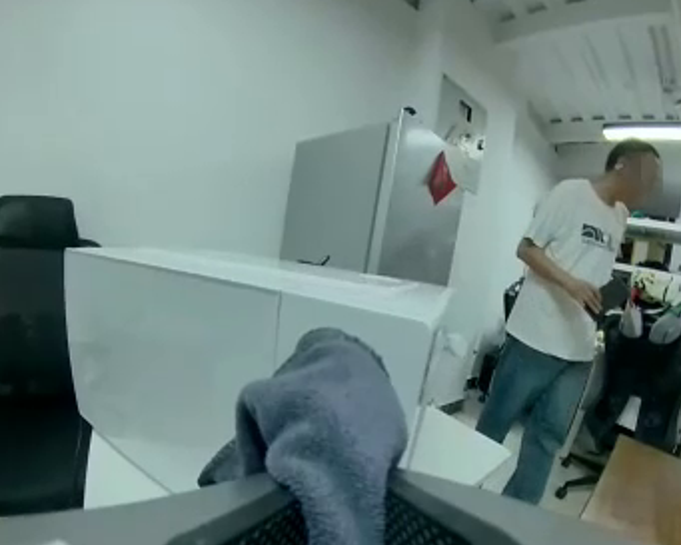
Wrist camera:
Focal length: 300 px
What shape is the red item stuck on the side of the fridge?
It looks like a diamond, like a square turned on its corner.
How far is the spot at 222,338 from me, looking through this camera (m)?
0.21
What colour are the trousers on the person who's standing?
Blue
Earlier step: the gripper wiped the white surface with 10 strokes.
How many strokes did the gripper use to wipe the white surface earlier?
10 strokes
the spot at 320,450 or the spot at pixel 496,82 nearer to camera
spot at 320,450
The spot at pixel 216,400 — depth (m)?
0.21
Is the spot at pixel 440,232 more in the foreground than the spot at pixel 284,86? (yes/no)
Yes.
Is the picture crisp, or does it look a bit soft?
It looks a bit soft, with little fine detail in the background.
